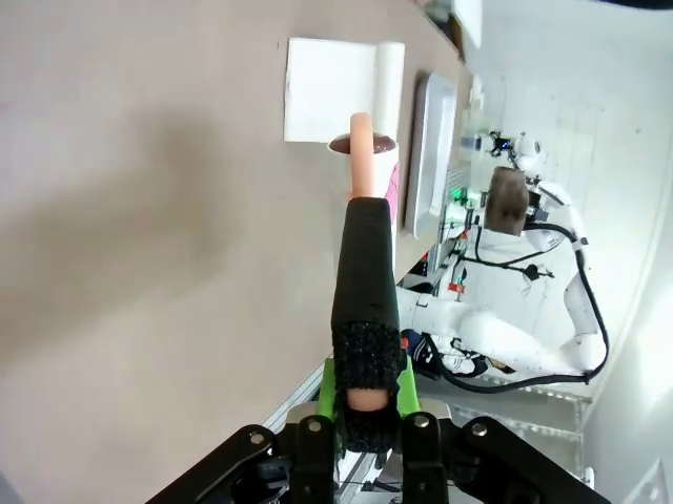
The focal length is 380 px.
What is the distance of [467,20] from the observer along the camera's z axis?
3.404ft

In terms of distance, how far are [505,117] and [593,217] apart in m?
1.316

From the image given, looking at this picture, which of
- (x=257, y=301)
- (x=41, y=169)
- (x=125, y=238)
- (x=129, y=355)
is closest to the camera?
(x=41, y=169)

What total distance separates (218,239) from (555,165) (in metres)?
3.735

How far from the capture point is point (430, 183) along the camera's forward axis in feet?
3.082

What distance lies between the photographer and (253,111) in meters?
0.305

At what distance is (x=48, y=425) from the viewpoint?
0.183 m

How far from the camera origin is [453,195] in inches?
89.96

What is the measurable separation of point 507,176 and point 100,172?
2.781ft

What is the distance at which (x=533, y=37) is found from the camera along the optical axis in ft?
9.252

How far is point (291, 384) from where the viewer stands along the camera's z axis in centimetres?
49.6

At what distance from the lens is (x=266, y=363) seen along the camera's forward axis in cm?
42.7

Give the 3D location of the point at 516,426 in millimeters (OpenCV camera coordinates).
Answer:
(1794, 1599, 3447)

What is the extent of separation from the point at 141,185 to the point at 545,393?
479.9 cm

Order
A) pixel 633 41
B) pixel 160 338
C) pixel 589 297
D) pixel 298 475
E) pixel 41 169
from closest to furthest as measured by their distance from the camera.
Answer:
pixel 298 475
pixel 41 169
pixel 160 338
pixel 589 297
pixel 633 41

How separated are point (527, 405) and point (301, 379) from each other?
4.121m

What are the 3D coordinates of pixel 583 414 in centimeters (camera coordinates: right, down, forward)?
(276.1, 163.4, 357.8)

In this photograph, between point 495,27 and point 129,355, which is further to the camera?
point 495,27

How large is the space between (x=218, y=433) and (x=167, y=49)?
359 mm

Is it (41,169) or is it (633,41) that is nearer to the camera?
(41,169)

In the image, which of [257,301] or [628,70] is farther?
[628,70]

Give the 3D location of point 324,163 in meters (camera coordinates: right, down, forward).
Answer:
(-0.023, -0.131, 0.440)

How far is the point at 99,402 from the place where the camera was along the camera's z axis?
22.3 centimetres
